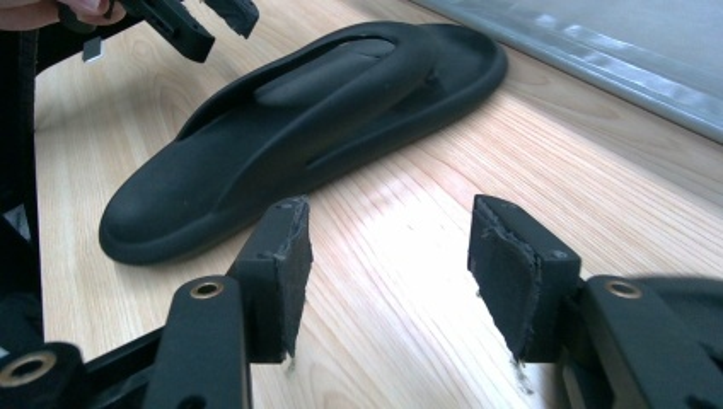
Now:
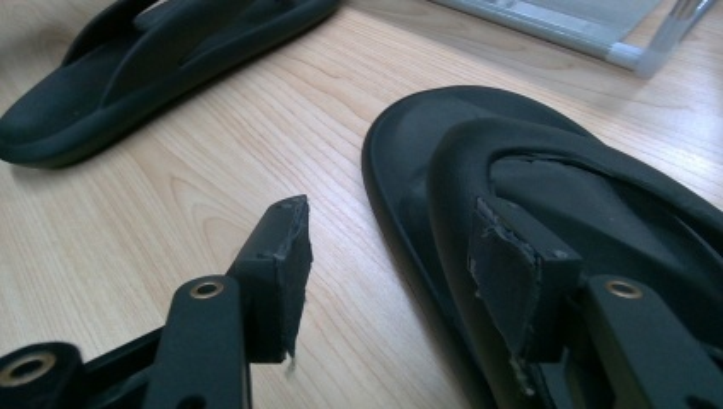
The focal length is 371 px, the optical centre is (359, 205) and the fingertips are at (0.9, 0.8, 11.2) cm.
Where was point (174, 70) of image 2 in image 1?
[299, 171]
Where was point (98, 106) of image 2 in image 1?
[210, 209]
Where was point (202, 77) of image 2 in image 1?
[327, 176]
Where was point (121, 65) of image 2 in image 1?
[243, 169]
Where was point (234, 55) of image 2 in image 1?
[368, 151]
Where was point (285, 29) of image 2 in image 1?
[431, 120]
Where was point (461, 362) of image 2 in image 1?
out of view
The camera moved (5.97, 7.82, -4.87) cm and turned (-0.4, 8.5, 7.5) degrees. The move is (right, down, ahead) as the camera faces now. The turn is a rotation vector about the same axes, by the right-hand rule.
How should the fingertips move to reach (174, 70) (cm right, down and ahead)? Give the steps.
In image 1: (299, 171)
Lens distortion: small
Corrected for the turn = (299, 171) rotated by (0.4, -8.5, -7.5) degrees = (236, 179)
Parallax in y = 179 - 70 = 109 px
Pixels from centre = 179 - 205 = -26 px
Depth = (focal length · move down - pixels from centre · move ahead) / parallax = (371 · 7.82 - (-26) · (-4.87)) / 109 = (2901.22 - 126.62) / 109 = 2774.6 / 109 = 25.5 cm
Right of the camera = (x - centre x) · depth / focal length = (174 - 359) · 25.5 / 371 = -12.7 cm
Down from the camera = (y - centre y) · depth / focal length = (70 - 205) · 25.5 / 371 = -9.3 cm
From the fingertips = (right, down, depth) - fingertips = (-12.7, -9.3, 25.5) - (0.9, 0.8, 11.2) = (-13.6, -10.1, 14.3) cm
Between the fingers? no
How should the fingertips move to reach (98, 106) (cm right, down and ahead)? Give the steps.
In image 1: (210, 209)
Lens distortion: small
Corrected for the turn = (210, 209) rotated by (0.4, -8.5, -7.5) degrees = (144, 231)
Parallax in y = 231 - 106 = 125 px
Pixels from centre = 231 - 205 = 26 px
Depth = (focal length · move down - pixels from centre · move ahead) / parallax = (371 · 7.82 - 26 · (-4.87)) / 125 = (2901.22 - (-126.62)) / 125 = 3027.84 / 125 = 24.2 cm
Right of the camera ≈ -17.2 cm
Down from the camera ≈ -6.5 cm
From the fingertips = (right, down, depth) - fingertips = (-17.2, -6.5, 24.2) - (0.9, 0.8, 11.2) = (-18.1, -7.3, 13.0) cm
Between the fingers? no
